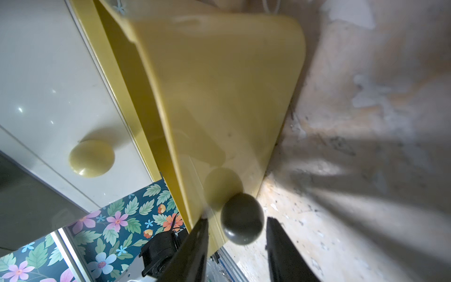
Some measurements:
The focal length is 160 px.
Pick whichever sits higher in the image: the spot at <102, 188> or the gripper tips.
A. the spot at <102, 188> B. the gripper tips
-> A
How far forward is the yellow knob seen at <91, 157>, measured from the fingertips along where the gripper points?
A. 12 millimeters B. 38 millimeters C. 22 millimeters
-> B
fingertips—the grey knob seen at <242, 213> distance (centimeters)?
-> 1.2 centimeters.
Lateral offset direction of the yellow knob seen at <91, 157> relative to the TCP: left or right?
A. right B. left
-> B
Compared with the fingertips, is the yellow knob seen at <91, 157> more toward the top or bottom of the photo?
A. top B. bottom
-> A
